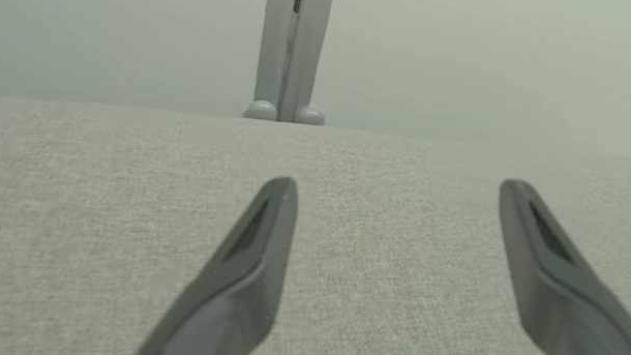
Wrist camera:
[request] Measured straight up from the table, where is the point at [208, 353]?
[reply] 11.2 centimetres
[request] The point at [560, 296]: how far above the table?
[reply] 12.4 centimetres
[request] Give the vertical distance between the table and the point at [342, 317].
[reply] 0.0 centimetres
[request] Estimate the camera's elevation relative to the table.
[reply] 17.2 centimetres
